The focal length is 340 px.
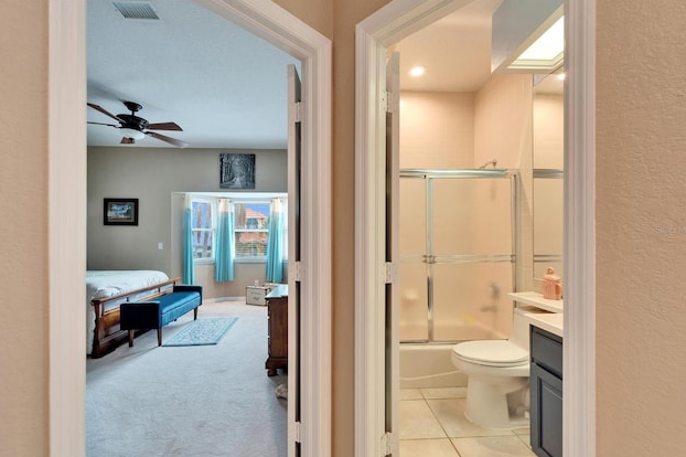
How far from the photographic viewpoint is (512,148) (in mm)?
2927

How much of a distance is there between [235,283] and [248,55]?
4852 mm

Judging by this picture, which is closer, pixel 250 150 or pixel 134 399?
pixel 134 399

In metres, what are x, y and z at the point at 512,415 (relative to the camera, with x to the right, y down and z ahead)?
(1.15, 1.27, 2.31)

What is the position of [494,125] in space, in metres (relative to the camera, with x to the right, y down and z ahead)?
(1.39, -0.94, 3.13)

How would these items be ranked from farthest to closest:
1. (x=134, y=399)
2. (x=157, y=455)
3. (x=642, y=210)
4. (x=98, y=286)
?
(x=98, y=286)
(x=134, y=399)
(x=157, y=455)
(x=642, y=210)

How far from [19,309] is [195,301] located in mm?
4566

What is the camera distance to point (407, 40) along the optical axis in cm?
261

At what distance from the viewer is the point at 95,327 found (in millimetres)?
3590

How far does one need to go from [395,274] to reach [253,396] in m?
1.90

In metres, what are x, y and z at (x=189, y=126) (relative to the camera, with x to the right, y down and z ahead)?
(-2.24, -1.49, 4.96)

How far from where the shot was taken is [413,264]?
10.2 ft

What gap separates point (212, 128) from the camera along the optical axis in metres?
5.07

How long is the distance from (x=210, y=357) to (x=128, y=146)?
14.6ft

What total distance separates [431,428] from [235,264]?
212 inches

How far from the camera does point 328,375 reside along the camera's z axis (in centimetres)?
150

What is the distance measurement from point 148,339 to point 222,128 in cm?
305

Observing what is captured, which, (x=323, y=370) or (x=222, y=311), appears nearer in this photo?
(x=323, y=370)

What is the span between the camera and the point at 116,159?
6089mm

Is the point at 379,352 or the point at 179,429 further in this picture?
the point at 179,429

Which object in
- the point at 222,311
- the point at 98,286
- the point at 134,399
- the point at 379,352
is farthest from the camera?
the point at 222,311

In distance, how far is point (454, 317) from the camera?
315 centimetres

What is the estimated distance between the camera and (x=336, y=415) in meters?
1.51
